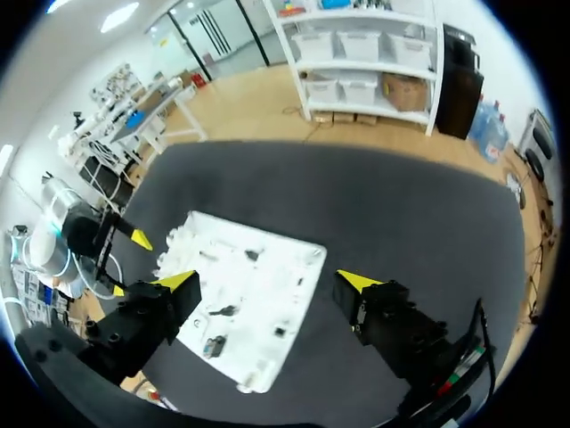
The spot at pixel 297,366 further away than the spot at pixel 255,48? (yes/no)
No.
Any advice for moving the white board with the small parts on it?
Keep it level and move it slowly so the loose parts don't slide off.
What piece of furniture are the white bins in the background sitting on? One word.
shelf
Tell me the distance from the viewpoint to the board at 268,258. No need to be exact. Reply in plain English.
The camera is separated from the board at 268,258 by 29 cm.
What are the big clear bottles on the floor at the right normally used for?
holding drinking water
